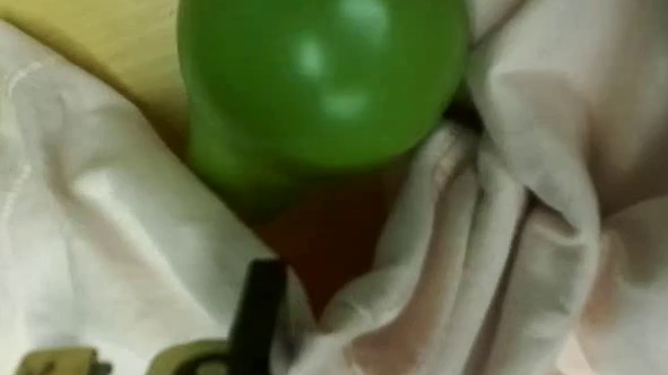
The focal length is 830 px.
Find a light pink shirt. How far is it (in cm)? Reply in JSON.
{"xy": [642, 77], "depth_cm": 19.1}
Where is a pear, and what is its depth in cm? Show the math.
Pixel: (326, 26)
Edge pixels: (177, 57), (468, 27)
Apparent span = sqrt((468 - 177)**2 + (57 - 27)**2) = 293 px
Real span ~ 6.2 cm
Depth = focal length * real span / apparent span = 830 * 6.2 / 293 = 17.6 cm
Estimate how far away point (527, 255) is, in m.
0.20
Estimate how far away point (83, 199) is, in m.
0.21
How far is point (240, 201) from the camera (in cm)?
21.0
